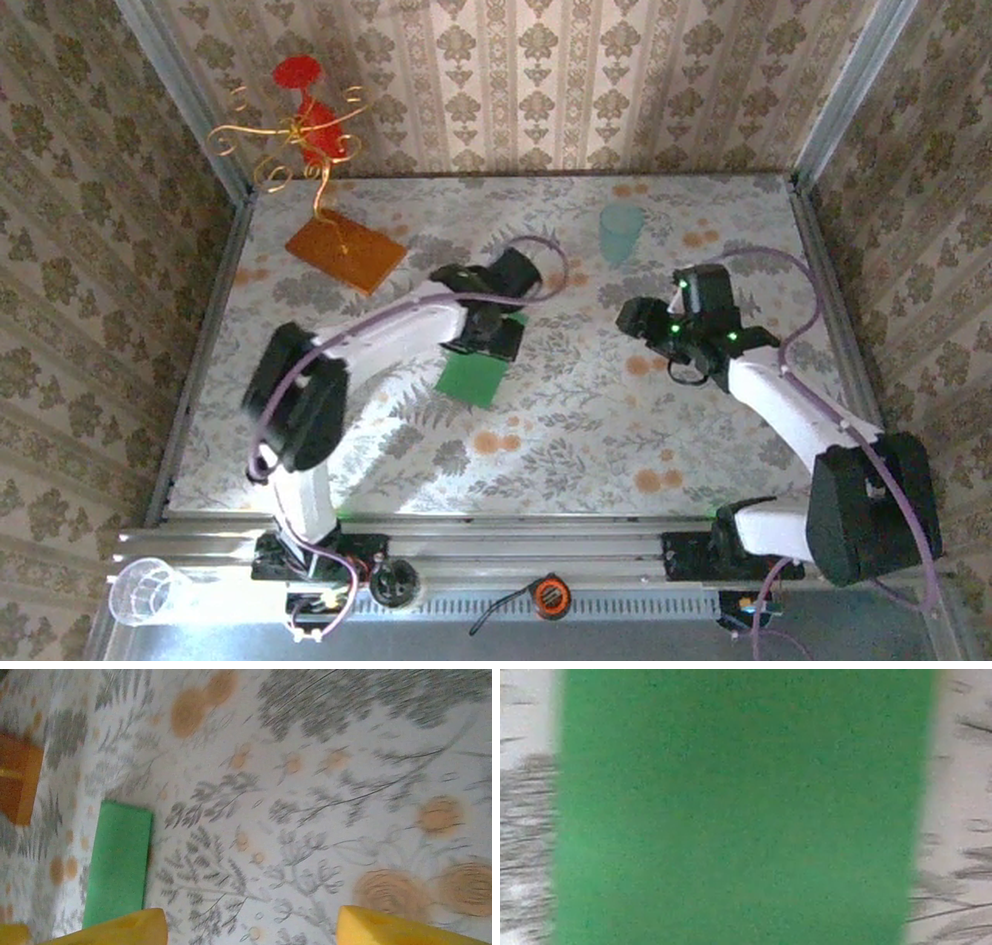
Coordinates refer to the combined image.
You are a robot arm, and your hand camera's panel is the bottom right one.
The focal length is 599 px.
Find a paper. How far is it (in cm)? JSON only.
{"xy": [748, 804], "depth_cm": 16.4}
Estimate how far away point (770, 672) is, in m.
0.159
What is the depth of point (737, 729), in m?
0.162
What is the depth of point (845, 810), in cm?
16.2
